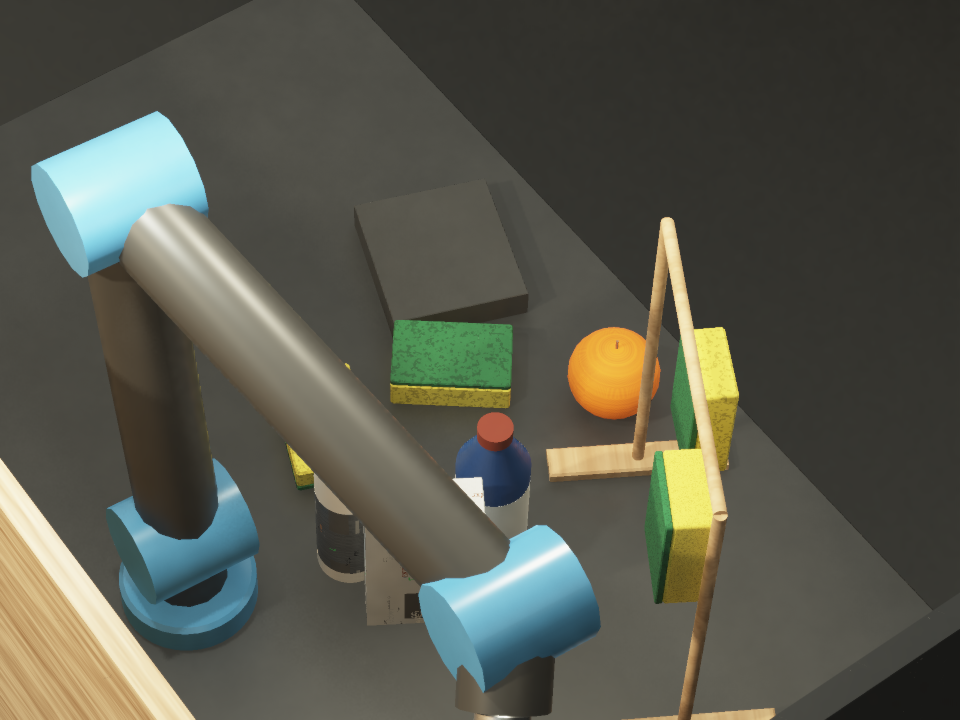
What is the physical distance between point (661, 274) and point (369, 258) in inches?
16.50

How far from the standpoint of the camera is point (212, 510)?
86.42 inches

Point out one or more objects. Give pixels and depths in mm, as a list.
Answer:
- sponge (677,525): 1991 mm

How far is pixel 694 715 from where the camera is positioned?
224.8 cm

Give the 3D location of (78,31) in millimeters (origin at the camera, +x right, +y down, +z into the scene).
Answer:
(-555, -454, 3734)

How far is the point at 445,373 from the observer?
2.420 meters

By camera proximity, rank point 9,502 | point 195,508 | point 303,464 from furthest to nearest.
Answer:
point 303,464 → point 195,508 → point 9,502

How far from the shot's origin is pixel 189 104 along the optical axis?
2648 millimetres

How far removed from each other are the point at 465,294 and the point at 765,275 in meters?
1.101

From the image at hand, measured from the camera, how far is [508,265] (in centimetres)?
250.1

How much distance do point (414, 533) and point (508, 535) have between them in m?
0.418

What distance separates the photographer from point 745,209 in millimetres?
3575

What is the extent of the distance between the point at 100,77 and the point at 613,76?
1.188m

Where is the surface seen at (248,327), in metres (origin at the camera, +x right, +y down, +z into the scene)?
(-0.163, -0.023, 1.897)

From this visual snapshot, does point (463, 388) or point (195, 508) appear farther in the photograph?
point (463, 388)

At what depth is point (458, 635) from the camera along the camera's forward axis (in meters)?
1.873

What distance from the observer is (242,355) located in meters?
1.899

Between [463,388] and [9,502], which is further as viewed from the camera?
[463,388]
